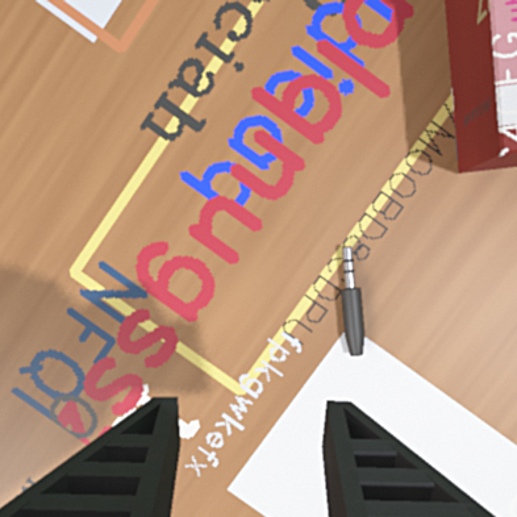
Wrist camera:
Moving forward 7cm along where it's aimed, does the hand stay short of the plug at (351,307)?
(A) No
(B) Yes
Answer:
B
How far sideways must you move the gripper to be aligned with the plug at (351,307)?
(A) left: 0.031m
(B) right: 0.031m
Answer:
B
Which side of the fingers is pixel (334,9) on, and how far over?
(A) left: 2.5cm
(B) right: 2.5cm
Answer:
B
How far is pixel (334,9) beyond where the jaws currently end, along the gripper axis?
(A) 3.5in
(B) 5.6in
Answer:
B
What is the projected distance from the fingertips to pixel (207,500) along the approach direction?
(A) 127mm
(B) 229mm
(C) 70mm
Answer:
C
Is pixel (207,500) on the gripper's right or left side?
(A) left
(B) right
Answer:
A
